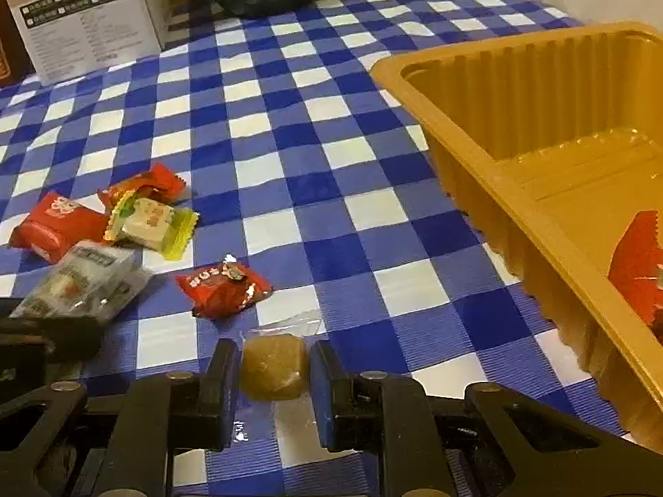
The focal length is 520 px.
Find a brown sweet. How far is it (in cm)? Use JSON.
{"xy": [276, 360], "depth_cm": 13.1}
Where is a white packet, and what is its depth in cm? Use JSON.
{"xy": [91, 281], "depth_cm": 22.7}
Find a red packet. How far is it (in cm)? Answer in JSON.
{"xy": [57, 222], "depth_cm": 26.4}
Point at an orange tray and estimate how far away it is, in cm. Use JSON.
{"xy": [553, 134], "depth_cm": 27.5}
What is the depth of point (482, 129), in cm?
26.4
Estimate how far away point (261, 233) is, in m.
0.266
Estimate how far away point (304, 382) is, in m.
0.128
